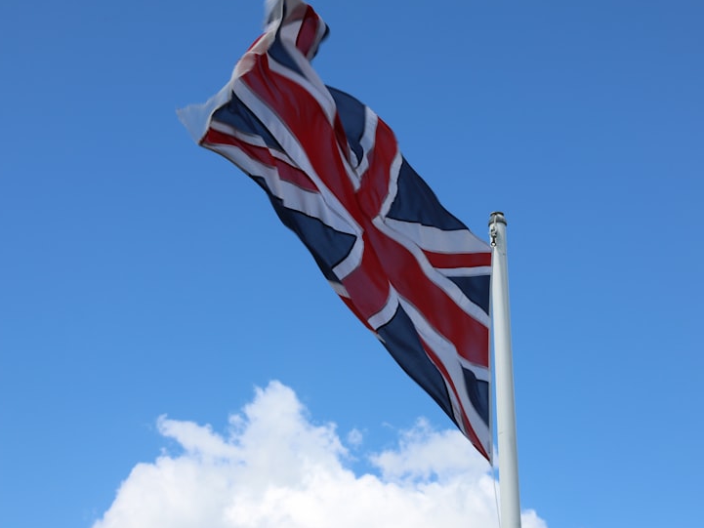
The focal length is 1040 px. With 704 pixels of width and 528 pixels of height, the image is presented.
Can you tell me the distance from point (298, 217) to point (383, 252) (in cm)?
144

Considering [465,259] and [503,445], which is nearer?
[503,445]

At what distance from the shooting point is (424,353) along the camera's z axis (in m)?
12.4

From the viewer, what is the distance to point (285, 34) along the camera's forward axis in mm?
13080

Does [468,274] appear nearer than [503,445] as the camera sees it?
No

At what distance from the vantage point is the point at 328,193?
1249 cm

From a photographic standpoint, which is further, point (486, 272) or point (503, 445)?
point (486, 272)

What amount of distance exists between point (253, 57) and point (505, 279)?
404 centimetres

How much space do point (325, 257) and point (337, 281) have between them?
0.32 metres

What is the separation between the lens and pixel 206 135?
11.4 metres

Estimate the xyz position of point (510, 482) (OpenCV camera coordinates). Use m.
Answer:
(1.66, 2.30, 10.91)

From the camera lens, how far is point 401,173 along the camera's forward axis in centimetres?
1357

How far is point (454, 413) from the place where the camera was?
479 inches

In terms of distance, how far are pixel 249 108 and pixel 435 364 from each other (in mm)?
3753

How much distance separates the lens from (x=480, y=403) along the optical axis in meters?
12.6

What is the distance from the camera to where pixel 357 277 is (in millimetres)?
12330

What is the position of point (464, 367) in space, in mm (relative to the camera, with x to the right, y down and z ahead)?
(1384, 1276, 12792)

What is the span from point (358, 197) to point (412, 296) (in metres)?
1.43

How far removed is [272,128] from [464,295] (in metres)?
3.28

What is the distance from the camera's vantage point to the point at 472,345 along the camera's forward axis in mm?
13069

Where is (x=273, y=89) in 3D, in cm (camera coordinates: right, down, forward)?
(-94, -211, 1251)
